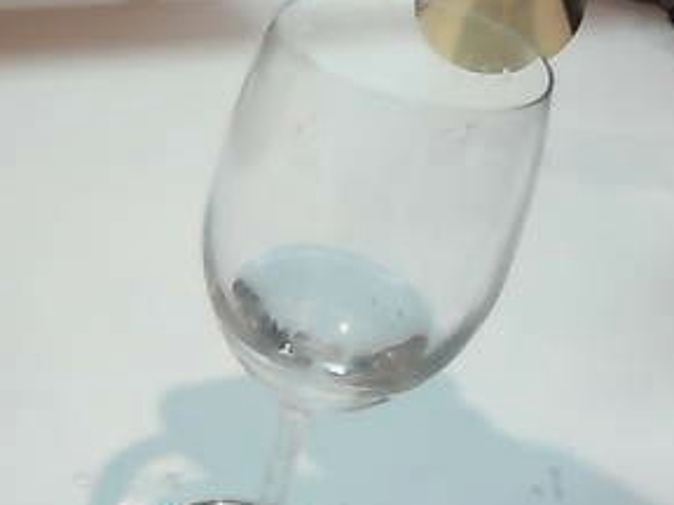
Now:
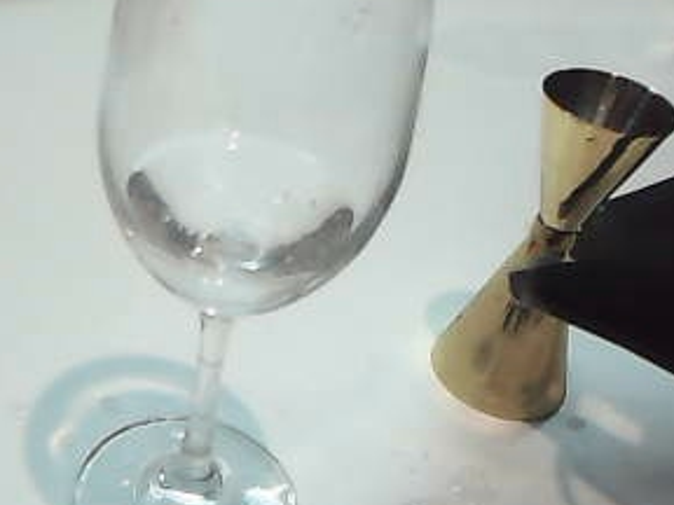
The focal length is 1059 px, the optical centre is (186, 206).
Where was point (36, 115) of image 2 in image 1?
[114, 184]
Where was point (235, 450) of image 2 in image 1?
out of view
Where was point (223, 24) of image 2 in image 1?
[341, 136]
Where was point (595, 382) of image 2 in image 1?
[658, 504]
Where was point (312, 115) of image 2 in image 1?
[418, 229]
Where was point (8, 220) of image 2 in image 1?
[82, 287]
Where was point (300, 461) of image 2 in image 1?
out of view
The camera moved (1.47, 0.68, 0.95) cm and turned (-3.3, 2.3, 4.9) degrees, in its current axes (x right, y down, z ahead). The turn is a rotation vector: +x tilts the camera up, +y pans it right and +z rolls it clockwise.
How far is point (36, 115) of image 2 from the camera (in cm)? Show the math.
Same point in image 1: (114, 184)
Lens distortion: small
With the camera's turn undone = (114, 184) rotated by (3.3, -2.3, -4.9) degrees = (67, 131)
Parallax in x = 67 − 36 = 31 px
Pixels from centre = 67 − 186 = -119 px
Depth = (focal length × move right − pixels from centre × move ahead) / parallax = (1059 × 1.47 − (-119) × 0.95) / 31 = (1556.73 − (-113.05)) / 31 = 1669.78 / 31 = 53.9 cm
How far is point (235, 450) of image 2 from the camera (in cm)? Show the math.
Same point in image 1: out of view, so can't triangulate
Depth ≈ 36.6 cm
